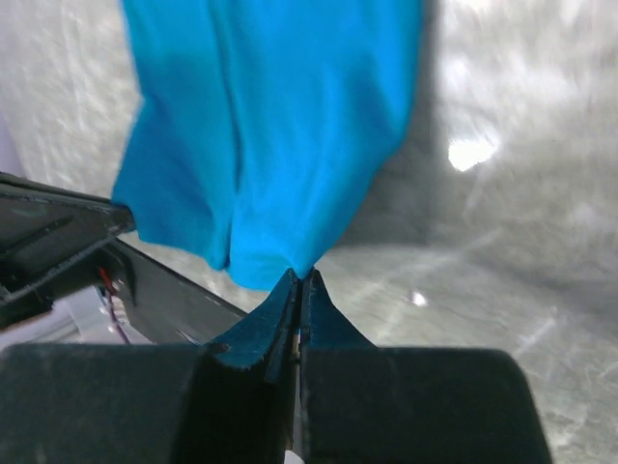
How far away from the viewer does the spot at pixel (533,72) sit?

Its depth is about 12.2 centimetres.

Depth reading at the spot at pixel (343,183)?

Estimated at 15.6 centimetres.

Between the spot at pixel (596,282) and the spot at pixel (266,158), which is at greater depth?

The spot at pixel (266,158) is further.

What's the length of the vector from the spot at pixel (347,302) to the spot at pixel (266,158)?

I'd say 9.2 centimetres.

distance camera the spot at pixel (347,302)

About 21.8 centimetres.

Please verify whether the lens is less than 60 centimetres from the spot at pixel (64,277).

Yes.

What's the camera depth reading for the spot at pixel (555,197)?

It's about 13.0 centimetres away.

